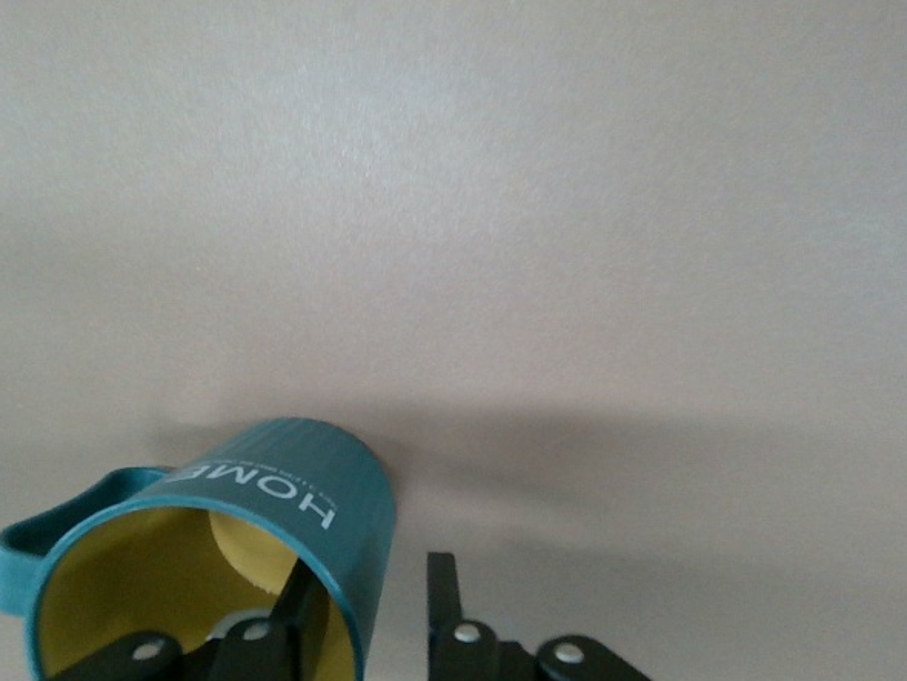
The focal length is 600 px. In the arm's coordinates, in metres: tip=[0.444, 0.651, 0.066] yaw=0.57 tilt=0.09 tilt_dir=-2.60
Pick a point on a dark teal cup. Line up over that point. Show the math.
Dark teal cup: at (160, 549)
Spot straight below the gripper: (379, 587)
Offset right in the image ~ -0.080 m
Offset up in the image ~ -0.004 m
Image right, in the arm's axes = (cos(yaw), sin(yaw)) = (cos(0.57), sin(0.57)) = (0.842, 0.540)
Image up, in the arm's axes = (-sin(yaw), cos(yaw)) = (-0.540, 0.842)
Move = offset right * image right + offset up * image up = -0.080 * (0.842, 0.540) + (-0.004) * (-0.540, 0.842) = (-0.065, -0.047) m
Goal = tip + move = (0.444, 0.651) + (-0.065, -0.047) = (0.379, 0.604) m
Length of the move = sqrt((-0.065)**2 + (-0.047)**2) = 0.080 m
Lined up before moving (within 0.02 m)? 0.080 >= 0.02, so no
